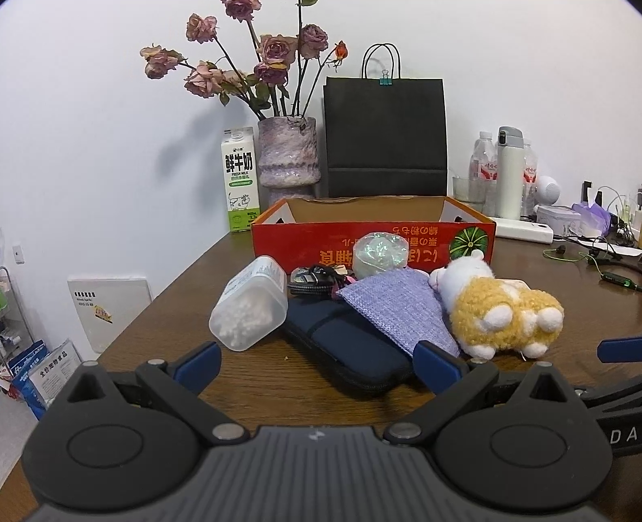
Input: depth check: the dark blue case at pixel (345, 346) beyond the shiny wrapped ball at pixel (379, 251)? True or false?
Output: False
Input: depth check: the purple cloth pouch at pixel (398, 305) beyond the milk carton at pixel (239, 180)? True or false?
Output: False
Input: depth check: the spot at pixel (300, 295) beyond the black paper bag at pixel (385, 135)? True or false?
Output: False
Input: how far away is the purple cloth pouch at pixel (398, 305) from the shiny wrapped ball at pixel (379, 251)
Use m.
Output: ~0.109m
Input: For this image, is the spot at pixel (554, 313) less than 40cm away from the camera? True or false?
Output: True
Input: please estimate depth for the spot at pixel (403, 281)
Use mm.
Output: Depth: 257mm.
